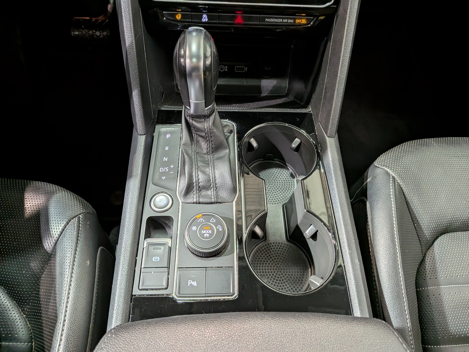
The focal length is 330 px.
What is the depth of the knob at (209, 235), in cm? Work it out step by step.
Edge pixels: (184, 235), (228, 235)
Real span ≈ 4.7 cm
Apparent span = 228 - 184 = 44 px
Distance = focal length × real span / apparent span = 330 × 4.7 / 44 = 35.2 cm
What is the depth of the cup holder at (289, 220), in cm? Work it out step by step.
Edge pixels: (267, 123), (301, 293)
Real span ≈ 22.0 cm
Apparent span = √((301 - 267)² + (293 - 123)²) = 173 px
Distance = focal length × real span / apparent span = 330 × 22.0 / 173 = 42.0 cm
